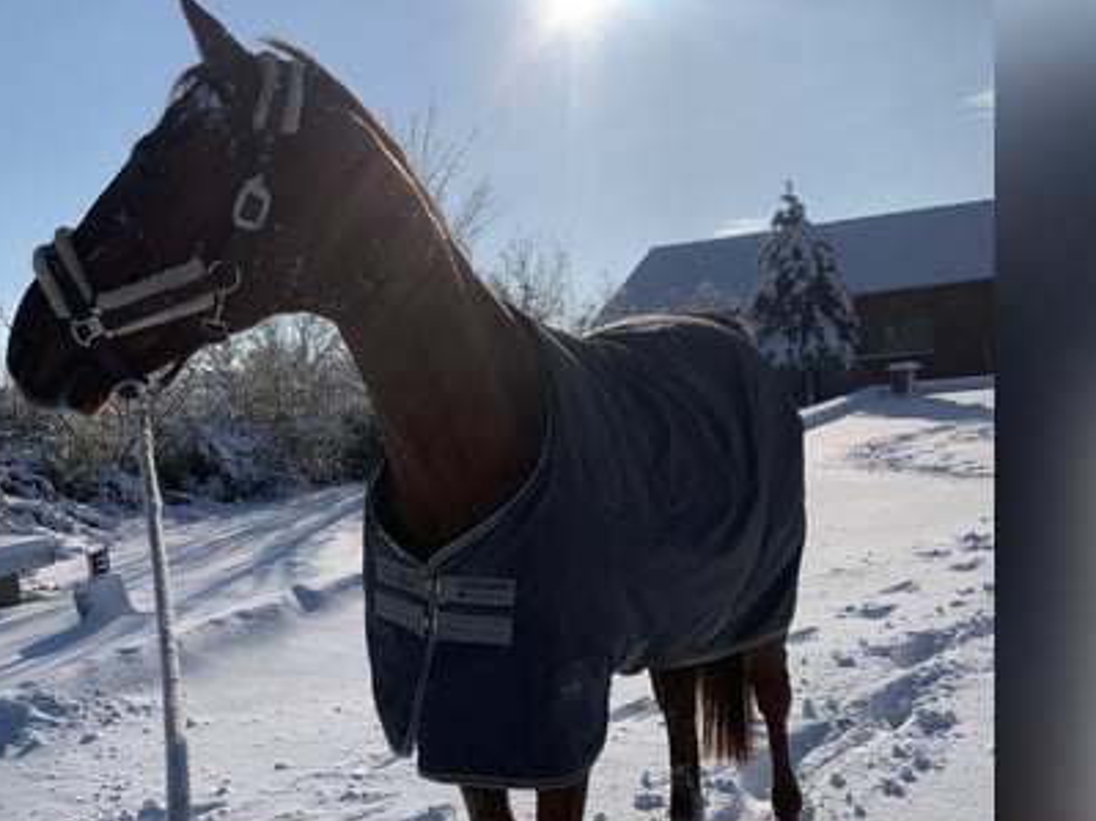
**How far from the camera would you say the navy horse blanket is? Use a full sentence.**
The image puts the navy horse blanket at a depth of 7.0 ft.

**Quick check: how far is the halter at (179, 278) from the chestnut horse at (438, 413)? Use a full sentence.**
The halter at (179, 278) and the chestnut horse at (438, 413) sit about 1.6 ft from each other.

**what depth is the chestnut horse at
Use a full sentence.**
The estimated depth of the chestnut horse from the camera is 6.8 ft.

